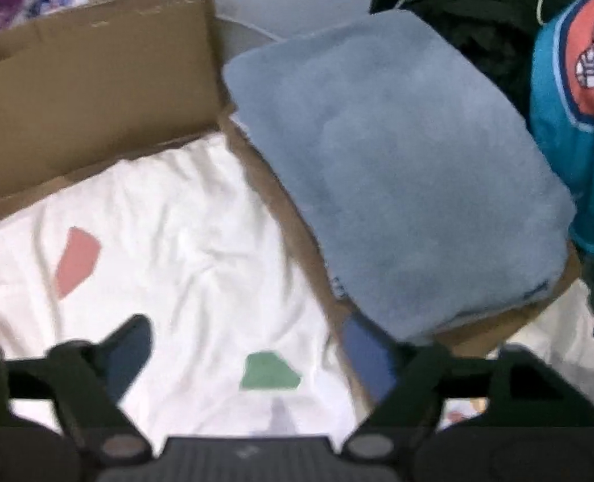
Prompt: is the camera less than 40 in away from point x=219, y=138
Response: Yep

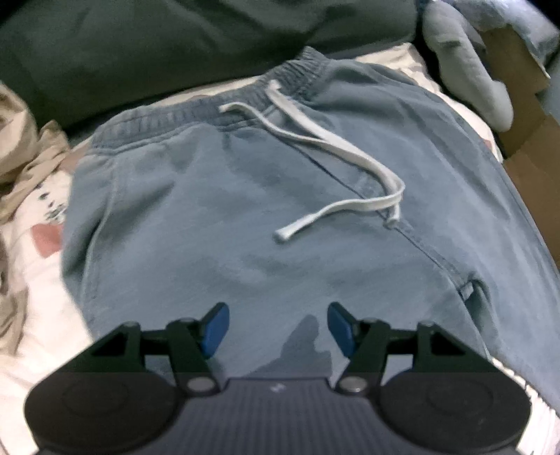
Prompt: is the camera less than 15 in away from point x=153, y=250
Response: Yep

